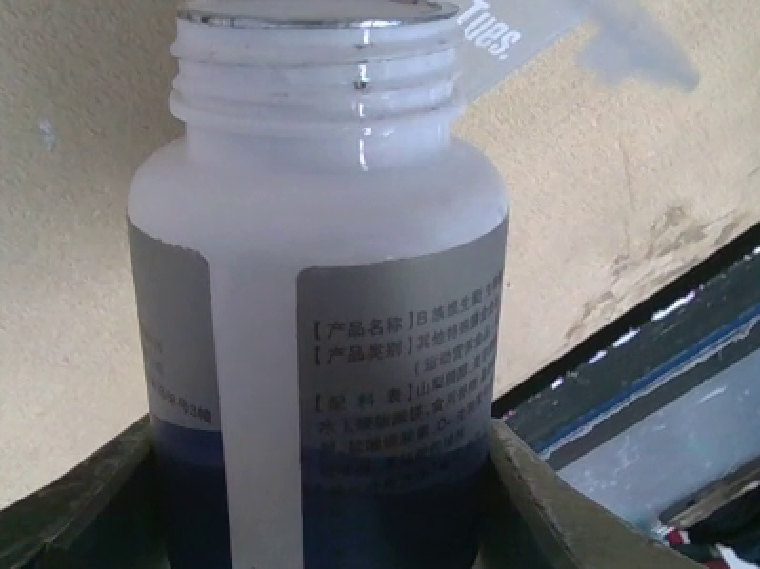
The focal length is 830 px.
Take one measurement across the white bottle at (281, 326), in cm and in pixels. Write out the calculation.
Physical size ≈ 4.5 cm
Opposite edges: (141, 326), (496, 326)
Apparent size = 496 - 141 = 355 px
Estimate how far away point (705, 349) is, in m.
0.38
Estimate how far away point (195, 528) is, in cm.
11.2
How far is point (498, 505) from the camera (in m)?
0.11
